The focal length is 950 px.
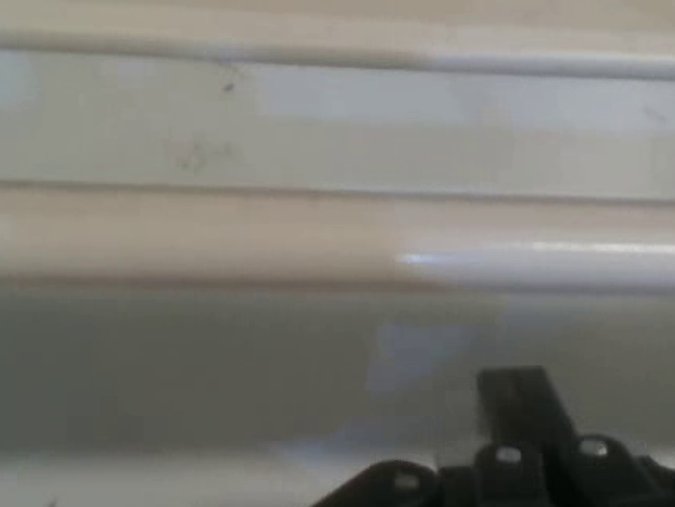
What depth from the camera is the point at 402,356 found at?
0.30 metres

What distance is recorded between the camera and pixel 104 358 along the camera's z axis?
292mm

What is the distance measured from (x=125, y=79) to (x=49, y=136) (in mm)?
32

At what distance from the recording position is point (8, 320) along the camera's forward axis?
0.29 metres

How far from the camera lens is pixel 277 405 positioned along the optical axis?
294 mm

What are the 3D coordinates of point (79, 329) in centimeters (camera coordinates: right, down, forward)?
(-7.9, 2.4, 29.4)

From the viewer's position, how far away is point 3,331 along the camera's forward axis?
0.29 metres

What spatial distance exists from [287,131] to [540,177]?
9.0 cm

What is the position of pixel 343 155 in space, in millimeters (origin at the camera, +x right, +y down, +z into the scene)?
(2, -34, 326)

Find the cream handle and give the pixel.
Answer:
[313,241]

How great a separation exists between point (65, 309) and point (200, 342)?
4.3cm

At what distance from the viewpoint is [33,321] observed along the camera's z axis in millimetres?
293

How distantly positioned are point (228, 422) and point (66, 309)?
0.06 meters

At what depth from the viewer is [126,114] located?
1.051 feet

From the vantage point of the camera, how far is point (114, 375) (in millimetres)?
291
